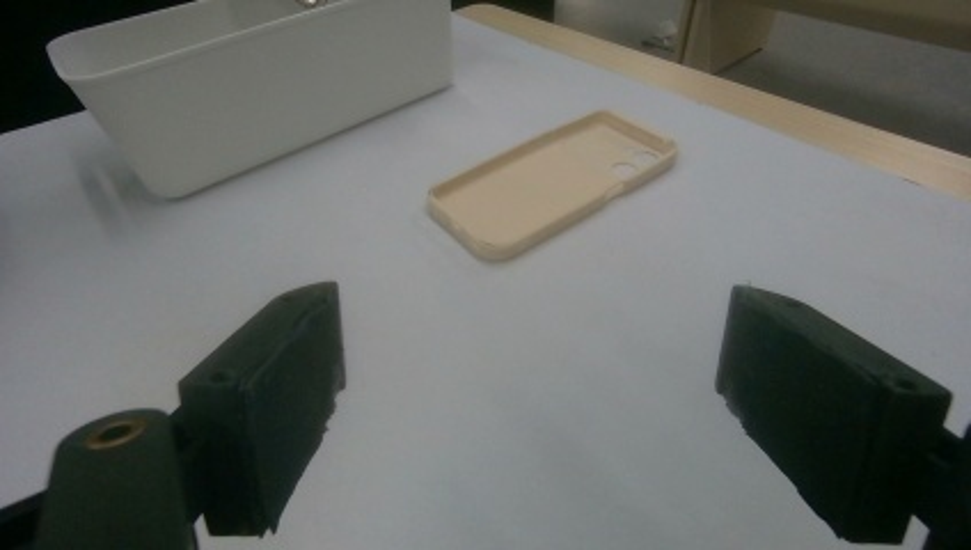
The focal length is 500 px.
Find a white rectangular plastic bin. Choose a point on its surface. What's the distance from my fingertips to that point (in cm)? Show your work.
Where the fingertips would meet: pixel (524, 304), depth ≈ 11.2 cm
White rectangular plastic bin: pixel (262, 79), depth ≈ 33.7 cm
Ahead = object depth − fingertip depth = 33.7 − 11.2 = 22.5 cm
Right of the fingertips ≈ -16.1 cm
Down from the fingertips ≈ -14.0 cm
Distance = √(ahead² + right² + down²) = √(22.5² + (-16.1)² + (-14.0)²) = 31.0 cm
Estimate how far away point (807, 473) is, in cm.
7.6
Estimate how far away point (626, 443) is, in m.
0.210
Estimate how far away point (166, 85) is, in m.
0.304
